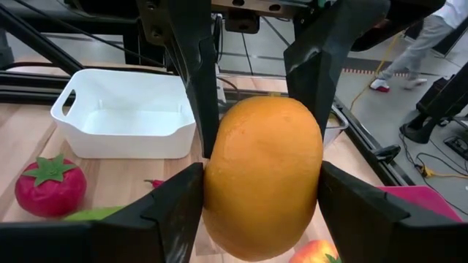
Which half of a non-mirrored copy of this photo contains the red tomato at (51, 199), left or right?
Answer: Left.
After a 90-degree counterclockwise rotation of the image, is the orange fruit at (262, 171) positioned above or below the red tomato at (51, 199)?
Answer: Above.
